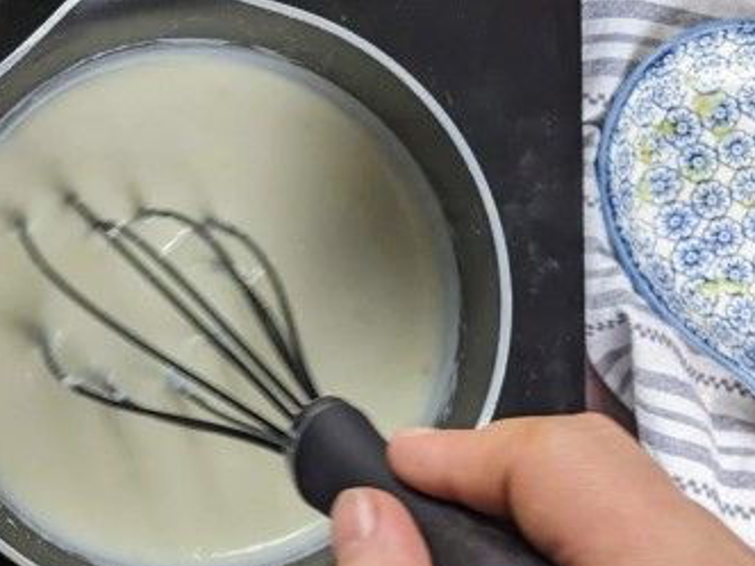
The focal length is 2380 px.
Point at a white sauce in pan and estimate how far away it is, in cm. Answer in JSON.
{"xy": [198, 171], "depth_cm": 78.1}
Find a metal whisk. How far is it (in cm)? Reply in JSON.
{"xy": [208, 321], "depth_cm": 79.5}
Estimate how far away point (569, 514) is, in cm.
63.8
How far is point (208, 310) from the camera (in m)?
0.782
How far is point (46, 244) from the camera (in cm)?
78.3
